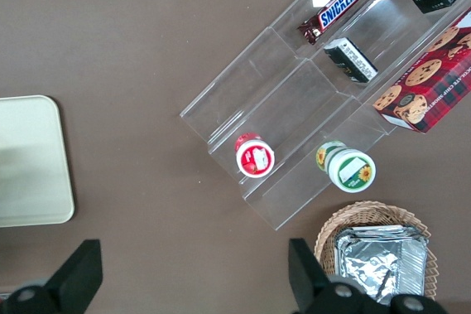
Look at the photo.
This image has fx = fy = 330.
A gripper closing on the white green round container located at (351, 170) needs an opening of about 1.9 inches.
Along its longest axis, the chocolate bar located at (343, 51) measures 3.0 inches.
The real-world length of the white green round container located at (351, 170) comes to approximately 3.1 inches.
